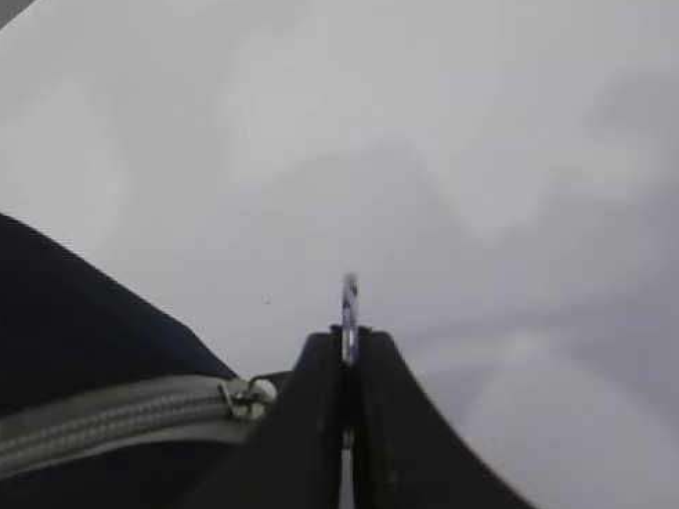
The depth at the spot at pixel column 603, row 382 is eleven inches.
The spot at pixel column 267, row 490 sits three inches from the camera.
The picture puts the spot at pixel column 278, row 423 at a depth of three inches.
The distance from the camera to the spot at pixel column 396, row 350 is four inches.
